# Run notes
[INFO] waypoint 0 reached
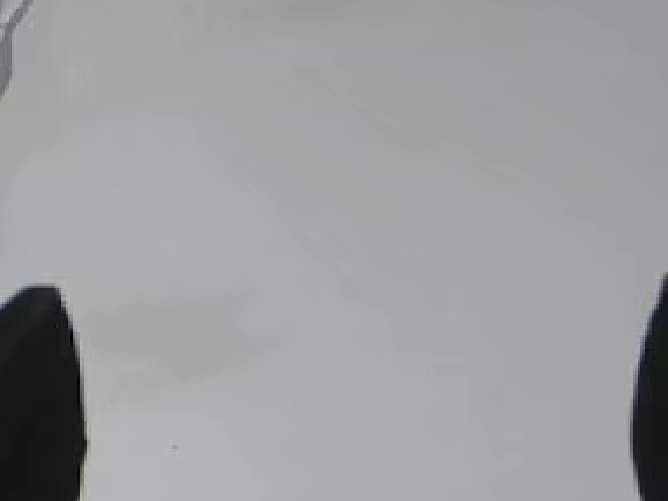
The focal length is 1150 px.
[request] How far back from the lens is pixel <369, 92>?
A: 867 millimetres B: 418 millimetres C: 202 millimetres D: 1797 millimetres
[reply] B: 418 millimetres
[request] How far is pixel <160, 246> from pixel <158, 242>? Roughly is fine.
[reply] 2 millimetres.
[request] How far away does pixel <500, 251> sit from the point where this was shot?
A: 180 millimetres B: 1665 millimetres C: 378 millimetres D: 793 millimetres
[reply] C: 378 millimetres
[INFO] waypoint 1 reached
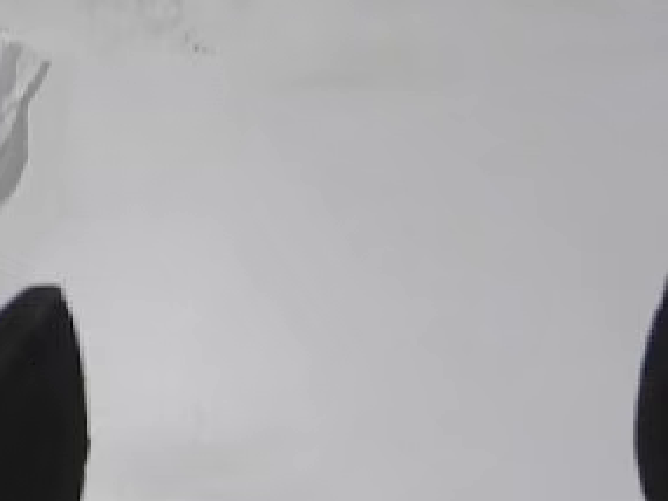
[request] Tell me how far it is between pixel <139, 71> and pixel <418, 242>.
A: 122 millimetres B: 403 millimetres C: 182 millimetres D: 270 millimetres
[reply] A: 122 millimetres
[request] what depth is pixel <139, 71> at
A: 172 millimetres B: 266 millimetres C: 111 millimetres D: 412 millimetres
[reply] D: 412 millimetres
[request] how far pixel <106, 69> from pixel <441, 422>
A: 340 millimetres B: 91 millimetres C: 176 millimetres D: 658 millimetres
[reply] C: 176 millimetres
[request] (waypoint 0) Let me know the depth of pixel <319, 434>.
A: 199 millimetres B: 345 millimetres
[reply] B: 345 millimetres
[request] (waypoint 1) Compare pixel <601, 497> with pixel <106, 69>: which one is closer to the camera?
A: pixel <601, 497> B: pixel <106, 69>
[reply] A: pixel <601, 497>
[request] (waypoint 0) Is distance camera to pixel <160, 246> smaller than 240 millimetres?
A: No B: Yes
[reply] A: No
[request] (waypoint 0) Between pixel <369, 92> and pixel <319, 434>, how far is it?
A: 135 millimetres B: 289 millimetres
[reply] A: 135 millimetres
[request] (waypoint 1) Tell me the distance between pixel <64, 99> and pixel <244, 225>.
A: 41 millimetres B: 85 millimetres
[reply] B: 85 millimetres
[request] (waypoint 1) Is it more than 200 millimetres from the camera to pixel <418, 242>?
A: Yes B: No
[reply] A: Yes
